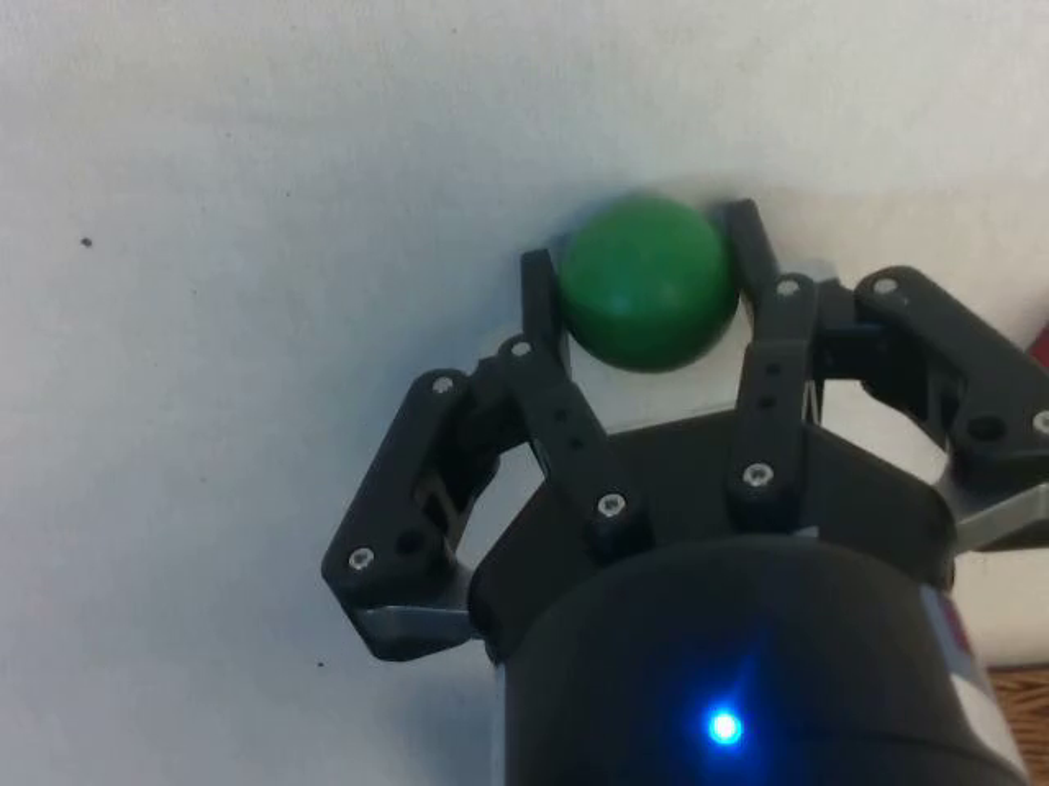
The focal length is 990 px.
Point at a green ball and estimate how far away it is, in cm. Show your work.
Position in the image: (646, 285)
Opposite edges: (628, 198), (664, 368)
Apparent size = √((664 - 628)² + (368 - 198)²) = 174 px
Real size ≈ 4.1 cm
Distance from the camera = focal length · real size / apparent size = 990 · 4.1 / 174 = 23.3 cm
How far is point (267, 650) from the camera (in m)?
0.375
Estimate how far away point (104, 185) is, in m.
0.254
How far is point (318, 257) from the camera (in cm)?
26.6
